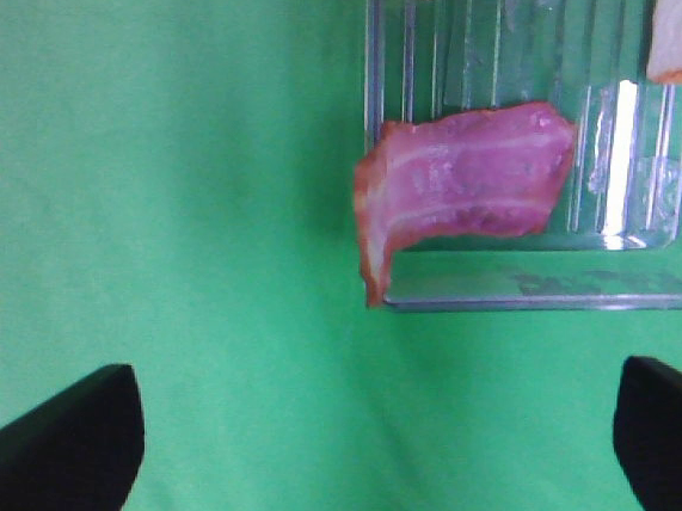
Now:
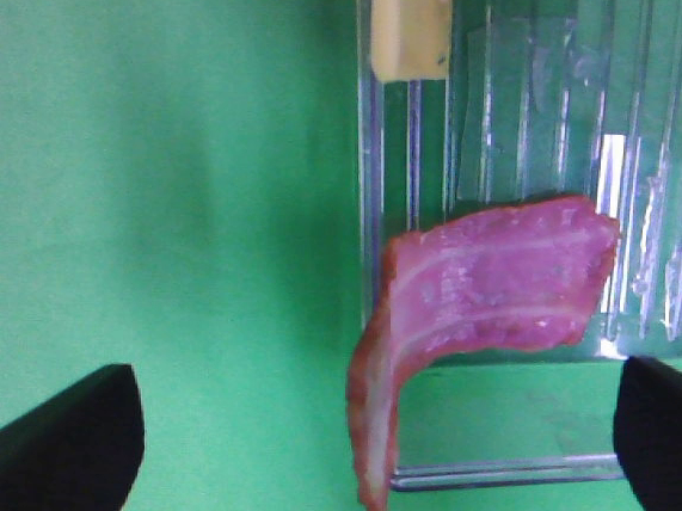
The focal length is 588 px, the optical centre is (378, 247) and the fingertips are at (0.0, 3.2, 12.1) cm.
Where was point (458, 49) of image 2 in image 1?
out of view
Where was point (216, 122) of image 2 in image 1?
[249, 28]
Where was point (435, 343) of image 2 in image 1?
[423, 223]
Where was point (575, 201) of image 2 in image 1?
[539, 106]
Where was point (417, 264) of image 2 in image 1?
[409, 151]
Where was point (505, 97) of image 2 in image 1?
[483, 18]
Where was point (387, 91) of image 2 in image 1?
[388, 10]
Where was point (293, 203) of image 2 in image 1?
[309, 101]
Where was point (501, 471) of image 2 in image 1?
[474, 302]
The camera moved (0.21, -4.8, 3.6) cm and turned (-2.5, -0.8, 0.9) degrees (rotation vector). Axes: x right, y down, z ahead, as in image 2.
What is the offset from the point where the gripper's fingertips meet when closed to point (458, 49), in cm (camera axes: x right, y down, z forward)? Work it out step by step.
In image 1: out of view, so can't triangulate
Depth by eye ≈ 16.7 cm
Right of the camera = (x - centre x) · depth / focal length = (458 - 378) · 16.7 / 588 = 2.3 cm
Down from the camera = (y - centre y) · depth / focal length = (49 - 247) · 16.7 / 588 = -5.6 cm
Offset = (right, down, depth) - fingertips = (2.3, -5.6, 16.7) - (0.0, 3.2, 12.1) = (2.3, -8.8, 4.6) cm
Would the fingertips close on that exact spot? no
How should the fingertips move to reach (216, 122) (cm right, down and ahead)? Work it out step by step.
In image 1: (249, 28)
Lens distortion: small
With the camera's turn undone = (249, 28) rotated by (2.5, 0.8, -0.9) degrees = (252, 1)
Disparity in y = 1 - 122 = -121 px
Pixels from centre = 1 - 247 = -246 px
Depth = (focal length · move down - pixels from centre · move ahead) / disparity = (588 · (-4.8) - (-246) · 3.6) / (-121) = (-2822.4 - (-885.6)) / (-121) = -1936.8 / (-121) = 16.0 cm
Right of the camera = (x - centre x) · depth / focal length = (216 - 378) · 16.0 / 588 = -4.4 cm
Down from the camera = (y - centre y) · depth / focal length = (122 - 247) · 16.0 / 588 = -3.4 cm
Offset = (right, down, depth) - fingertips = (-4.4, -3.4, 16.0) - (0.0, 3.2, 12.1) = (-4.4, -6.6, 3.9) cm
Would the fingertips close on that exact spot? no
